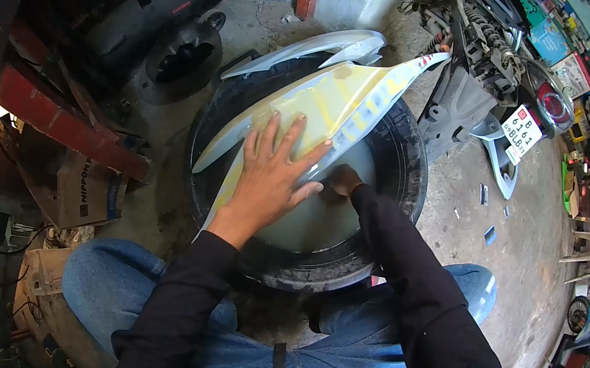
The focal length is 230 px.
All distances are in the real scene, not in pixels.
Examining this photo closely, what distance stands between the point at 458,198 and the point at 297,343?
752 mm

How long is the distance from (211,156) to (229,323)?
0.370 m

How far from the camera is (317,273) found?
0.410m

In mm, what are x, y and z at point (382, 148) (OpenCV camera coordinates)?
(208, -85, 521)

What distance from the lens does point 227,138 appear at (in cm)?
35.3

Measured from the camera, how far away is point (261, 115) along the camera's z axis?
34.5 centimetres

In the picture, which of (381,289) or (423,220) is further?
(423,220)

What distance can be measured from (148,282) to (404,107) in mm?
560

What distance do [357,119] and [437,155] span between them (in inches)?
15.68

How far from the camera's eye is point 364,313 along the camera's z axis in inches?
16.74

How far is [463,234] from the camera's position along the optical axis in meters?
0.689

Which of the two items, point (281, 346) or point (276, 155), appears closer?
point (276, 155)

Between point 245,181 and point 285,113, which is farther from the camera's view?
point 285,113

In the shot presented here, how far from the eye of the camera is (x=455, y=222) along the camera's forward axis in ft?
2.274

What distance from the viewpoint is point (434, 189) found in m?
0.706

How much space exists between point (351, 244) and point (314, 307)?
24.1cm

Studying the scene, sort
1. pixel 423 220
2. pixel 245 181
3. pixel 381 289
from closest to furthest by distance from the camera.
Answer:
pixel 245 181
pixel 381 289
pixel 423 220

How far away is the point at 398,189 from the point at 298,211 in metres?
0.228

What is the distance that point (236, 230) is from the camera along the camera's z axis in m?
0.275

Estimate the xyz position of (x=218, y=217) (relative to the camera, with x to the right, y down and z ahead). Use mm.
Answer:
(-96, 42, 278)

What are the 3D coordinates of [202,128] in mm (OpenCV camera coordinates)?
(-173, -103, 400)

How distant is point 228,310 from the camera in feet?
1.505

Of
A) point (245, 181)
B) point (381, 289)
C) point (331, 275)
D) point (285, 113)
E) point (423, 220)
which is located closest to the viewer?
point (245, 181)
